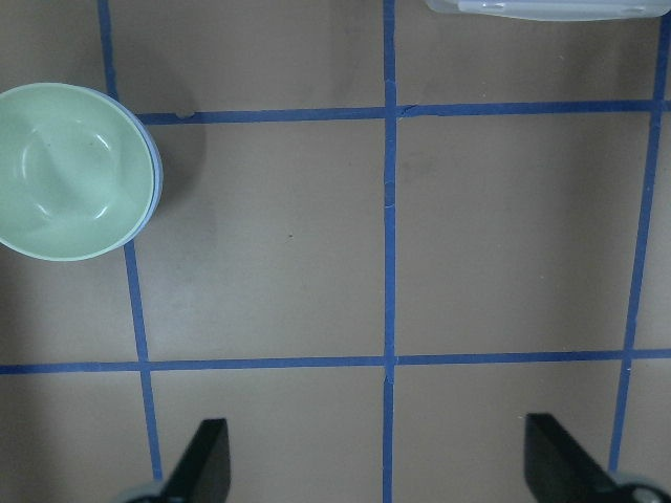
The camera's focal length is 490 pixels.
To line the gripper up with the green bowl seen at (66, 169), it needs to move 249 mm to the left.
The gripper's remaining advance to be level with the green bowl is 277 mm.
Looking through the wrist camera, the vertical separation between the gripper's forward line and the green bowl is 100 mm up.
